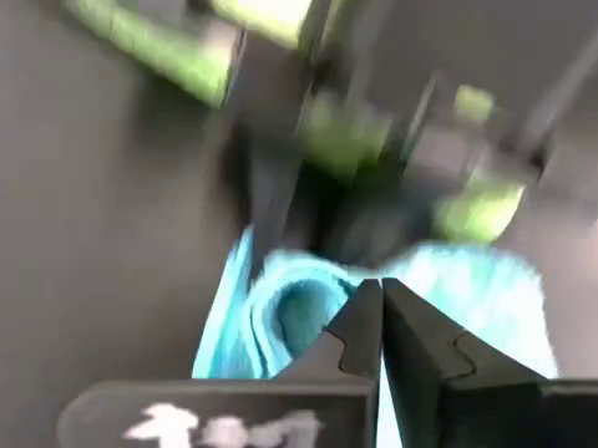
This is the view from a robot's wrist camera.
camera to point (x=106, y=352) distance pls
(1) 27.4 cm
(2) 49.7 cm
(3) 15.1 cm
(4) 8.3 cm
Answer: 3
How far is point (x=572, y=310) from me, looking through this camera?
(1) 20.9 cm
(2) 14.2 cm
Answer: 1
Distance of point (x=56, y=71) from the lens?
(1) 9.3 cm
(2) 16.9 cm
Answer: 2
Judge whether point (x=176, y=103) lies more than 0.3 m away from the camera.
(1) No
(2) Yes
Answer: 1
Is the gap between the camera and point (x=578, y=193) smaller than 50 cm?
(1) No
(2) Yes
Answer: 2
